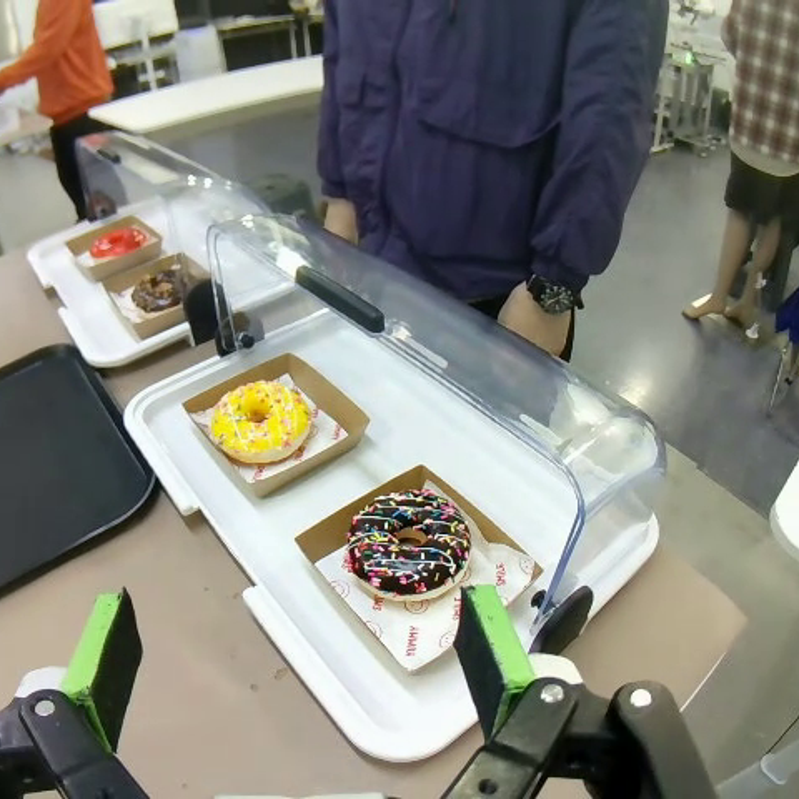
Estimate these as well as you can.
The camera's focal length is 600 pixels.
Which side should I shove the yellow donut from, left or right, so it slides out of the frame across the more distant side edge?
left

Would the centre of the photo get closer to the black tray at (25,466) if the black tray at (25,466) were nudged slightly leftward?
no

